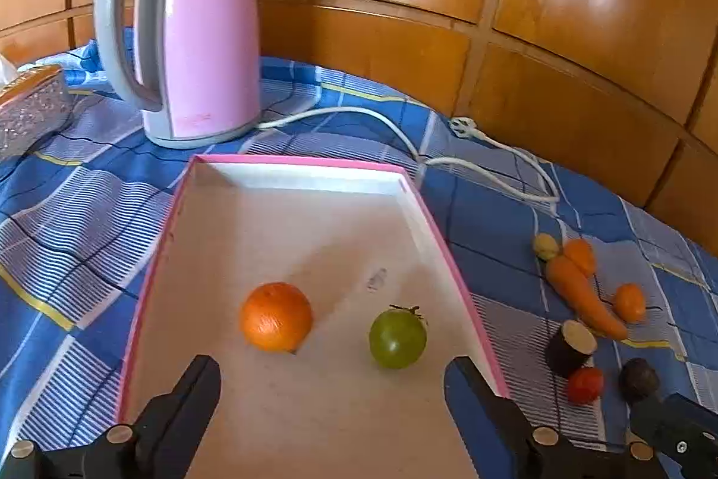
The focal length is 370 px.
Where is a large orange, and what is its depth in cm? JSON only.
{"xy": [276, 318], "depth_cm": 18.0}
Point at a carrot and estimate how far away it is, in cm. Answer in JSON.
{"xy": [563, 274], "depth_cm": 26.9}
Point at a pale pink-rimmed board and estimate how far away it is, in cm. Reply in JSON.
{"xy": [332, 476], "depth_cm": 15.4}
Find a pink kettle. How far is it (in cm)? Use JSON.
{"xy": [197, 86], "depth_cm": 31.4}
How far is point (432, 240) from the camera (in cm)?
26.0
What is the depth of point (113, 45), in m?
0.226
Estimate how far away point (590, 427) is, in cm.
18.2
